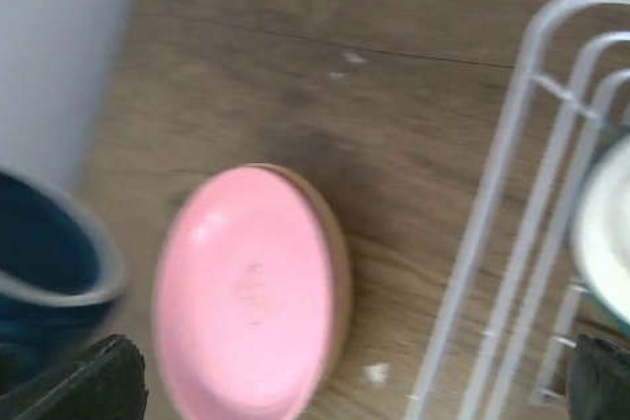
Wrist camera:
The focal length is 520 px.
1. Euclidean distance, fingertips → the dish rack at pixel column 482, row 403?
Approximately 25.1 centimetres.
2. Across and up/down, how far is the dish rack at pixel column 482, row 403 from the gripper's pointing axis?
7.7 centimetres right, 18.2 centimetres down.
